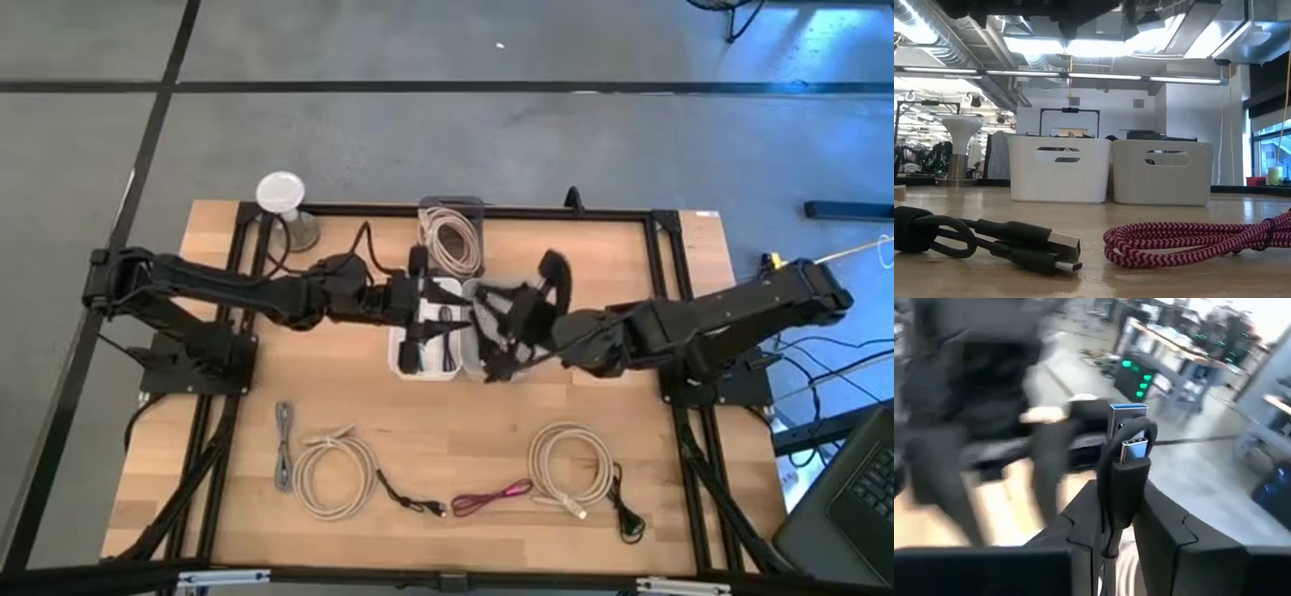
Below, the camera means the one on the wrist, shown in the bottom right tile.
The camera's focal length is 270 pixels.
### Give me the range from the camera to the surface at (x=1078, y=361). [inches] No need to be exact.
Roughly 171 in

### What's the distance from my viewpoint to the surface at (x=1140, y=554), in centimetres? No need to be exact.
Roughly 9 cm

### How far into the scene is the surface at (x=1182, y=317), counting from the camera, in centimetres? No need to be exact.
Roughly 382 cm

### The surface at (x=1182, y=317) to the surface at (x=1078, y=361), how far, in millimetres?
Roughly 1661 mm

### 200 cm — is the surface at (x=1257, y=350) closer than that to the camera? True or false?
False

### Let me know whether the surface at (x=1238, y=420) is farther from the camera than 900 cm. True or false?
False

